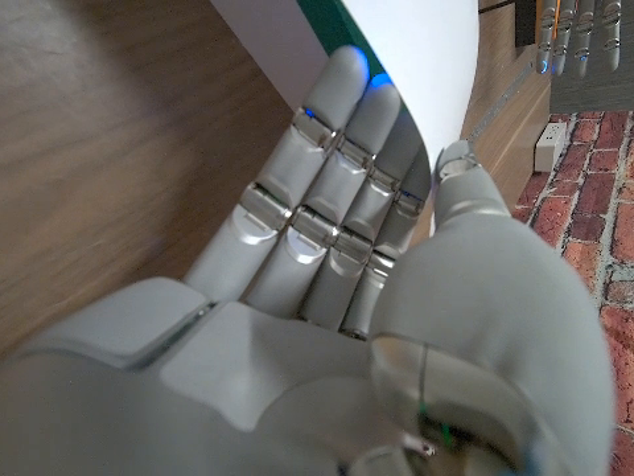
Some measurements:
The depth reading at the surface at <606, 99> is 53.9 in.
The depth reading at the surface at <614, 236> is 19.6 in.
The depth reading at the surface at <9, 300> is 5.6 in.
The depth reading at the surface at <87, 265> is 6.1 in.
